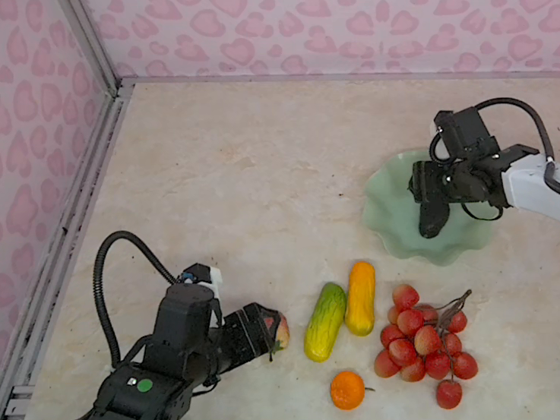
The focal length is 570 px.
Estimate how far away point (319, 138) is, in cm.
114.0
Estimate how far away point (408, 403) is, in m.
0.817
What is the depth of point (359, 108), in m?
1.185
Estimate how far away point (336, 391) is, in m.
0.800
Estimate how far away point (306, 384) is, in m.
0.836
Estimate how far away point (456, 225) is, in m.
0.984
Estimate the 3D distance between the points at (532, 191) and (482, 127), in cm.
14.6
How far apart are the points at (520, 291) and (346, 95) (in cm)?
52.5
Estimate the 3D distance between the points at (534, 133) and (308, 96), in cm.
47.1
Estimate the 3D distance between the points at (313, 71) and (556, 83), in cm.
53.1
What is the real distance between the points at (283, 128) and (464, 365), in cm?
56.8
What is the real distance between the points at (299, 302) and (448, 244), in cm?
26.6
